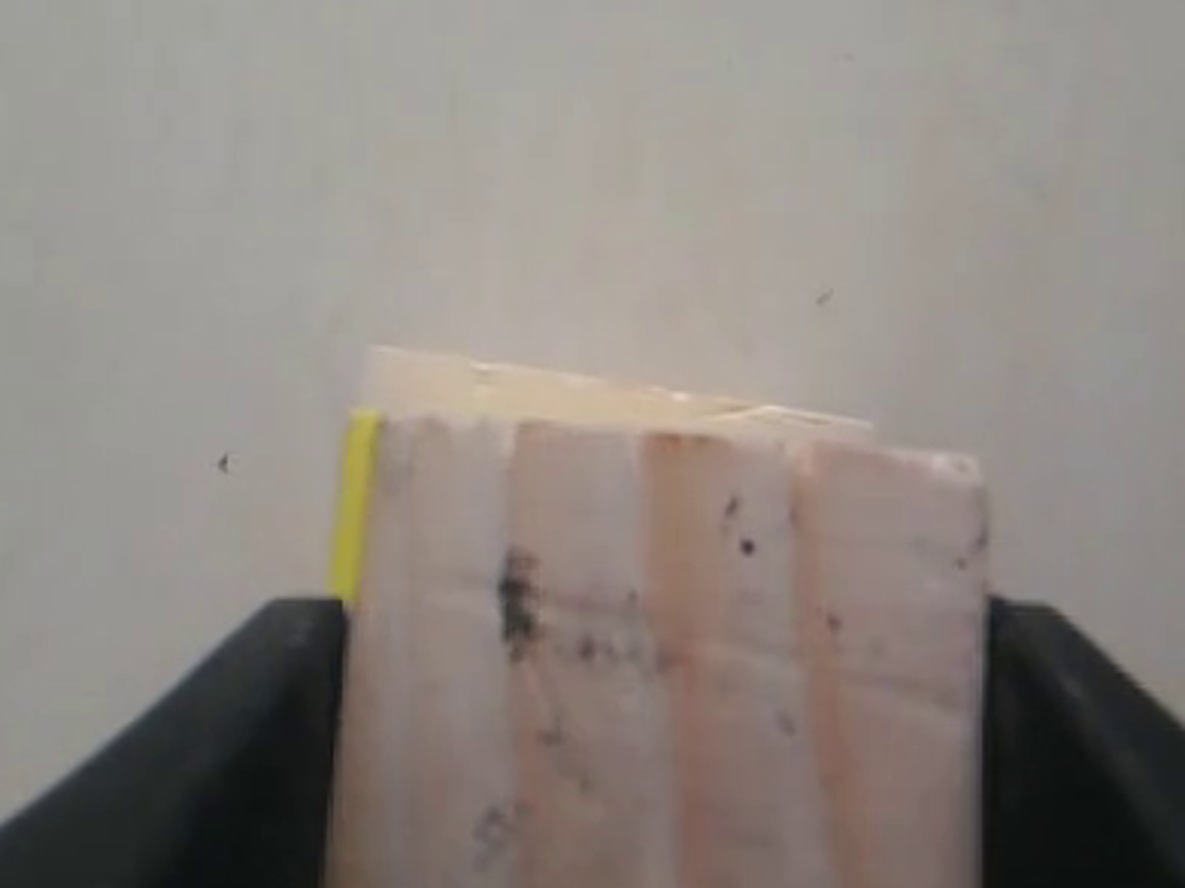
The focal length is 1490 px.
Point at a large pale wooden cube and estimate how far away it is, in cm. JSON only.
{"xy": [586, 777], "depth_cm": 8.8}
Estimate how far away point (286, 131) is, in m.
0.310
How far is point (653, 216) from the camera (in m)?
0.314
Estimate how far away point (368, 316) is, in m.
0.305
